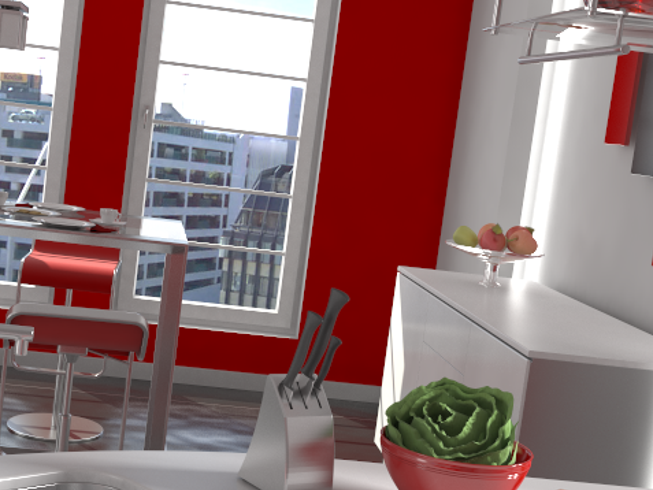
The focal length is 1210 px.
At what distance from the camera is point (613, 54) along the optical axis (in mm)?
1588

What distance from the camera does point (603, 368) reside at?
354 cm

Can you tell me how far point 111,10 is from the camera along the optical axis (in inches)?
241

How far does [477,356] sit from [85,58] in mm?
3035

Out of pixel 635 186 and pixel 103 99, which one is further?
pixel 103 99

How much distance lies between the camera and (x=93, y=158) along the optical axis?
618 centimetres

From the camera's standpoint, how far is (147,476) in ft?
6.04

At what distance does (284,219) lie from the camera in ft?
21.3

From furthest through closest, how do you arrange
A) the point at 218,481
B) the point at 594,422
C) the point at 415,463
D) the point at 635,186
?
the point at 635,186 → the point at 594,422 → the point at 218,481 → the point at 415,463

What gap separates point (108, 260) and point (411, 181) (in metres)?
1.87

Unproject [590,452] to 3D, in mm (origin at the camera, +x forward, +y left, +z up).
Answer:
(3563, -762, -600)

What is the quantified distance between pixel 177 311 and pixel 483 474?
2386mm

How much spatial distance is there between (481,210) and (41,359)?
2.38 metres

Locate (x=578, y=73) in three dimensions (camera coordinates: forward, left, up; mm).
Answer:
(5341, -1085, 742)

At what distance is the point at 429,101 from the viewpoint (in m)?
6.41

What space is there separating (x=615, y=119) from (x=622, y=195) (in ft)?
0.95

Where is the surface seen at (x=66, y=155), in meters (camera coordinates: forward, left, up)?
(6.29, 1.36, 0.47)

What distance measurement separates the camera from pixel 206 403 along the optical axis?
6024 millimetres

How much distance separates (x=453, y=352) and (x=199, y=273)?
2.48 meters

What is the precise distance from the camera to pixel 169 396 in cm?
403

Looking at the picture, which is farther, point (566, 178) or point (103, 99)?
point (103, 99)

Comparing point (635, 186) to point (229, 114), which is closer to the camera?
point (635, 186)

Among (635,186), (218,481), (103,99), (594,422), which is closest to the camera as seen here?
(218,481)
